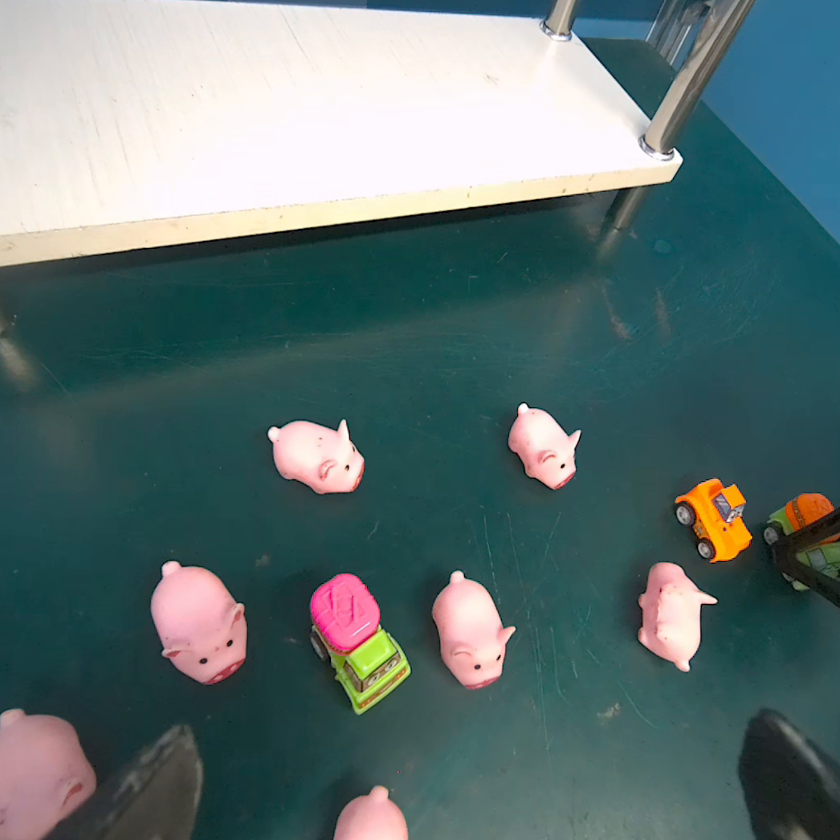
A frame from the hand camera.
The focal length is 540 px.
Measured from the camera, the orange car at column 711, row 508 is 32.7 cm away.
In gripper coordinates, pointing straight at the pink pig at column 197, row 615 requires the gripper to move down.
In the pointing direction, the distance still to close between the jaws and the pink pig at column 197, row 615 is 10.9 cm.
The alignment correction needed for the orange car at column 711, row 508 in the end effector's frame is 15.2 cm right and 9.7 cm down.
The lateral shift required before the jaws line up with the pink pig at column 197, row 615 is 10.9 cm left.
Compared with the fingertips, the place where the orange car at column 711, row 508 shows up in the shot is higher.
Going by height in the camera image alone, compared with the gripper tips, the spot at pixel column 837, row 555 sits higher.
